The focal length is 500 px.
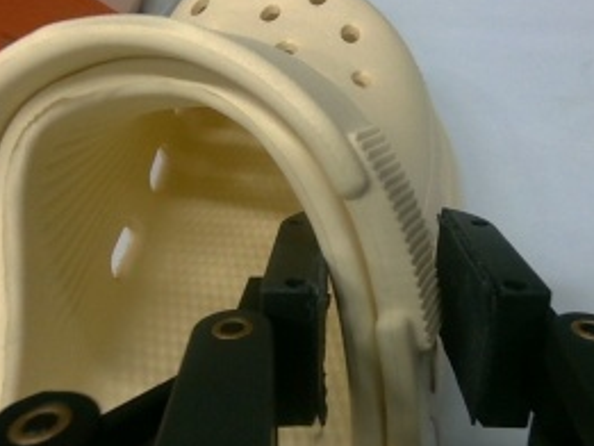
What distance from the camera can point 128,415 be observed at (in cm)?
6.5

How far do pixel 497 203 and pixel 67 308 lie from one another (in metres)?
0.141

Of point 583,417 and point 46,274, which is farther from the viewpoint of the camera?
point 46,274

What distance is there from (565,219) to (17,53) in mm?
164

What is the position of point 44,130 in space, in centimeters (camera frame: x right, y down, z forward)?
(-4.4, -1.6, 8.9)

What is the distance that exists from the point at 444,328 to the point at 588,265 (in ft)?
0.308

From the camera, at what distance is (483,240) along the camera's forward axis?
8.7cm

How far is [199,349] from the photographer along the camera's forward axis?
0.066 meters

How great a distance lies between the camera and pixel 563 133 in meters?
0.188

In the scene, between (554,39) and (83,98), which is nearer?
(83,98)

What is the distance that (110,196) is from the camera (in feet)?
0.434

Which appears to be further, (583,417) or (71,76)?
(71,76)

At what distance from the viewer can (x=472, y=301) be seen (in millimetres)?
78

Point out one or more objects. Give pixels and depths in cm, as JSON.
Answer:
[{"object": "clog", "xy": [194, 185], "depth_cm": 17.1}]

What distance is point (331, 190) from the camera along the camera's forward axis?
7.9 centimetres

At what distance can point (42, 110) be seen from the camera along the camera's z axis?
87 mm

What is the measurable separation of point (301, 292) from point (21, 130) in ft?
0.185

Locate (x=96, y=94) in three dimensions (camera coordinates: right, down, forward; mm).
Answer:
(-33, -22, 86)
